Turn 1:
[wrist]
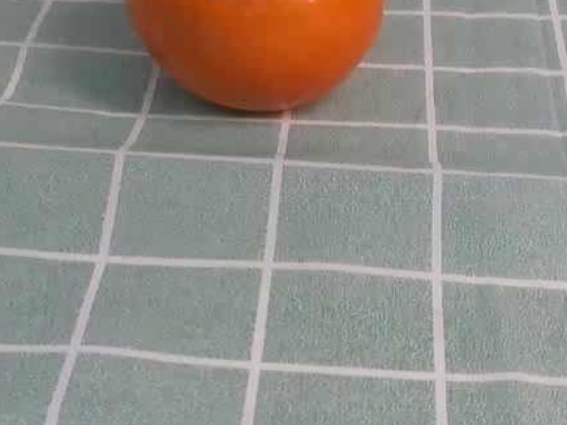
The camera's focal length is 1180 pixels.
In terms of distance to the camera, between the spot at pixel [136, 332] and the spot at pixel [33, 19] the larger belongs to the spot at pixel [33, 19].
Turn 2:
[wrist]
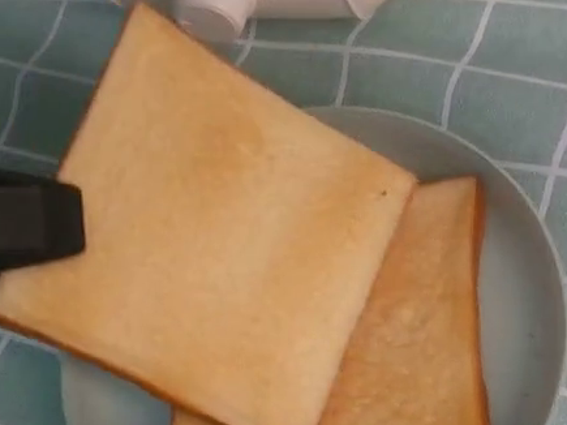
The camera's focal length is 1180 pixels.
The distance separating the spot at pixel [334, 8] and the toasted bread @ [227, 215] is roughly 0.104 metres.
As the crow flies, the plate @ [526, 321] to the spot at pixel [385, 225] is 0.061 metres.
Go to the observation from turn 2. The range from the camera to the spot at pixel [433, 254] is 0.424 metres.
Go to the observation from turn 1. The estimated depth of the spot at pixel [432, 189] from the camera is 0.366 metres.
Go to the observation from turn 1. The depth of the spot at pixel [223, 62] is 0.375 metres.
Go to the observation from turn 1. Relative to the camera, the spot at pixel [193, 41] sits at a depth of 0.376 metres.
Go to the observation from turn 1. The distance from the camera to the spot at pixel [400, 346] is 0.312 metres.
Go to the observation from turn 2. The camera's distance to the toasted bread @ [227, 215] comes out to 0.433 metres.
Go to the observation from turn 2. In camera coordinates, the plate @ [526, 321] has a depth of 0.421 metres.
